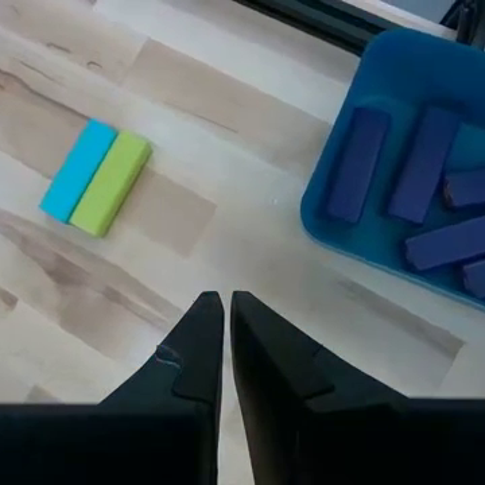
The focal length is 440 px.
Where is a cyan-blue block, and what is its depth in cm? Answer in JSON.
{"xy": [73, 179], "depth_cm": 31.4}
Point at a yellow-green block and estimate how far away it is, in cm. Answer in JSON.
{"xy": [103, 200], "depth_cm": 30.8}
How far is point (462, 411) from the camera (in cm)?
3.5
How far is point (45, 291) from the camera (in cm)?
32.3
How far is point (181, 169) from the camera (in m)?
0.317
